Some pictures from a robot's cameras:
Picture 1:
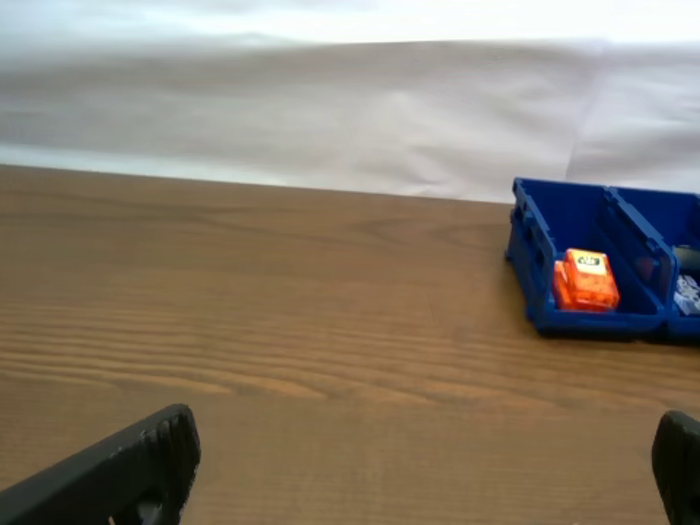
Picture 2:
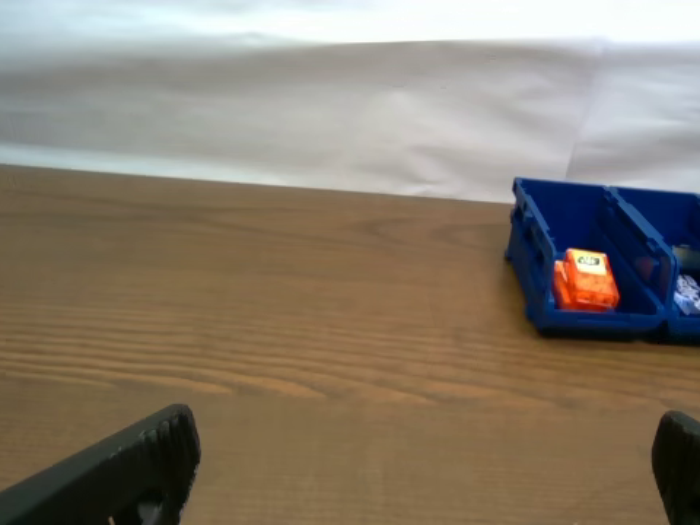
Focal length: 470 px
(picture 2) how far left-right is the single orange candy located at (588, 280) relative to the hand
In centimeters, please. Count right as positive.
12.6
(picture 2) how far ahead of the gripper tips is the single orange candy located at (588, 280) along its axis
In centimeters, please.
28.3
